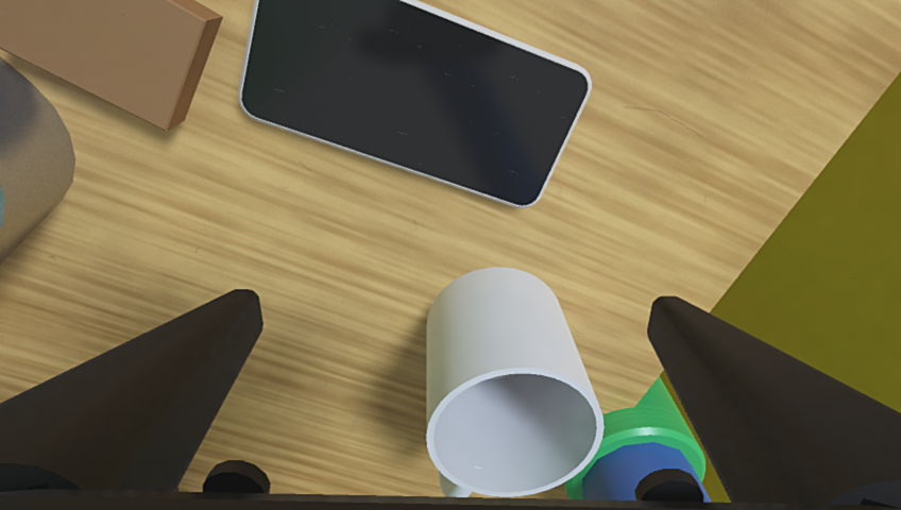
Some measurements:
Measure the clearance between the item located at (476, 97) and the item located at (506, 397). About 3.7 centimeters.
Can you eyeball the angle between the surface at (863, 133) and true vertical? About 0 deg.
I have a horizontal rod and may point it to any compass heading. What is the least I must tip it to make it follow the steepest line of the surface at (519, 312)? About 90 deg.
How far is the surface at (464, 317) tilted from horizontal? About 90 deg.
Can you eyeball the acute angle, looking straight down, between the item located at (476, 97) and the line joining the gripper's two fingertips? About 20 deg.
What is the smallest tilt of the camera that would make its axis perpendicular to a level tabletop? About 28 deg.
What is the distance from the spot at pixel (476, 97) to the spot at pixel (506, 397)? About 16.6 centimeters.
